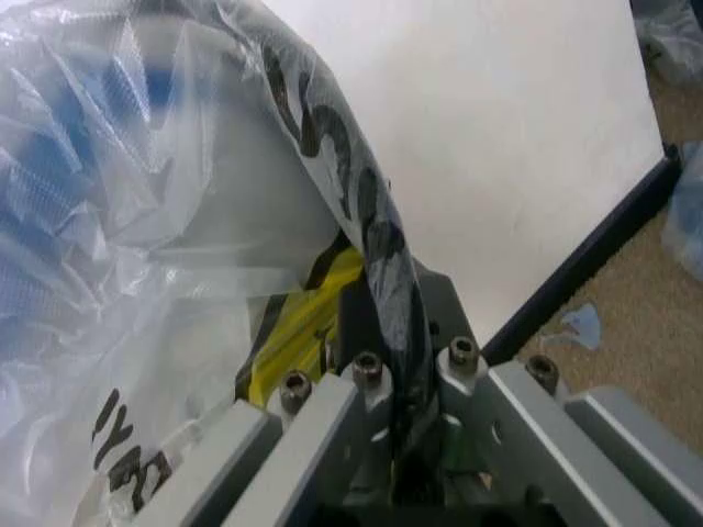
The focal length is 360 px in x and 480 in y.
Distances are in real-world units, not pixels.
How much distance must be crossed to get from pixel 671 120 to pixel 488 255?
32.6 centimetres

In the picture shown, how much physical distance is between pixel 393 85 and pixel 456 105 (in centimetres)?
7.1

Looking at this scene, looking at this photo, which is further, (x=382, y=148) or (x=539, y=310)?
(x=539, y=310)

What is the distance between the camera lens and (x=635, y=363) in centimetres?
42.8

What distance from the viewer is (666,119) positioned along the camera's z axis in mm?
507

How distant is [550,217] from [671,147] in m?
0.174

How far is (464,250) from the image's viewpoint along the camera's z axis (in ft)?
1.428

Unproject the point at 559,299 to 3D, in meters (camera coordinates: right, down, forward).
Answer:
(0.303, 0.034, 0.504)

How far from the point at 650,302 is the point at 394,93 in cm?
38.3

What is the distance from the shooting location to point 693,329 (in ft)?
1.315

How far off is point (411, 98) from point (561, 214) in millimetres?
246

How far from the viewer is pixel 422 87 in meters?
0.343

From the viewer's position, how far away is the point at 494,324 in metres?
0.503

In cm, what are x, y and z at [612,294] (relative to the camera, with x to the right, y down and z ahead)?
(35.7, 2.8, 47.3)

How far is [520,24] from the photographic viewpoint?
1.117 ft

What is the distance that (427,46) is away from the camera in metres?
0.328

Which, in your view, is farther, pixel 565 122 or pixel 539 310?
pixel 539 310

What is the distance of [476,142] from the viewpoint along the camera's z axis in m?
0.380

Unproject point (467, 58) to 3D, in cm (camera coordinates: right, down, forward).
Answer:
(11.6, -15.1, 34.1)

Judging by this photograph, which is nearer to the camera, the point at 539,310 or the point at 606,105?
the point at 606,105

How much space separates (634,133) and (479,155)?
0.209 metres
